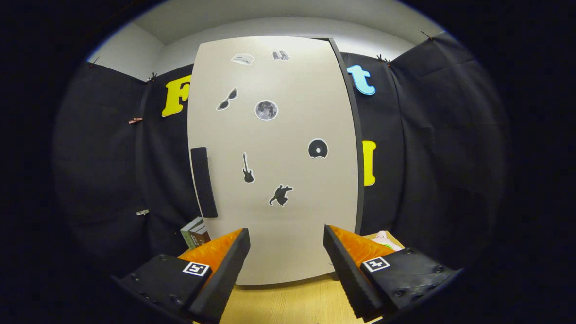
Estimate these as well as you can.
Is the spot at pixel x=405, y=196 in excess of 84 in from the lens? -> no
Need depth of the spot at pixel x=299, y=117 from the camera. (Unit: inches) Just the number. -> 12.5
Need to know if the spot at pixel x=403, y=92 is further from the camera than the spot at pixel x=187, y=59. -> yes
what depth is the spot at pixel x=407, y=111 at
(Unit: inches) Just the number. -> 36.9
